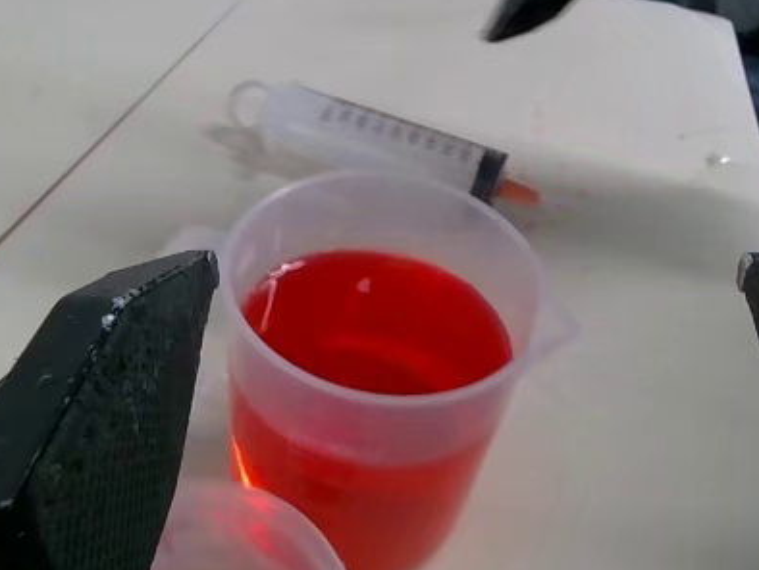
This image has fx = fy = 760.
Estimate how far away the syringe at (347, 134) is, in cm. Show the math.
Actual span ≈ 17.2 cm
Opposite edges: (230, 101), (530, 187)
Apparent span = sqrt((530 - 230)^2 + (187 - 101)^2) = 312 px
Distance = focal length * actual span / apparent span = 760 * 17.2 / 312 = 41.9 cm
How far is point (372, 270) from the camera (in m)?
0.25
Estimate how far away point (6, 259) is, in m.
0.31
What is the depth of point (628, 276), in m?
0.37
